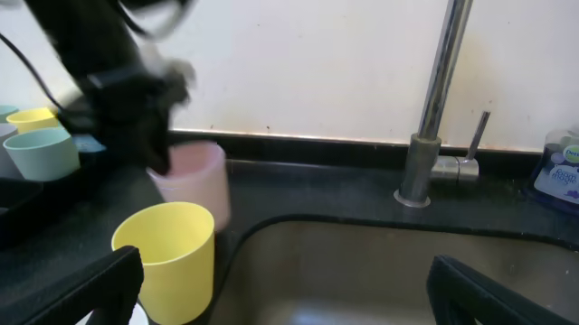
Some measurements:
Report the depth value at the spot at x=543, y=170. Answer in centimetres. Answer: Around 42.4 cm.
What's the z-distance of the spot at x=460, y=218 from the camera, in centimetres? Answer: Looks like 37.7 cm.
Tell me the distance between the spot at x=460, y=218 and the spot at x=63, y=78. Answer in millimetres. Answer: The distance is about 672 mm.
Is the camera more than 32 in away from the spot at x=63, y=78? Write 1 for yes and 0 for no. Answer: 0
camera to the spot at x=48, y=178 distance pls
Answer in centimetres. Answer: Looks like 37.9 cm.
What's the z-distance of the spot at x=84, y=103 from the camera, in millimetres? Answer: I'd estimate 241 mm.
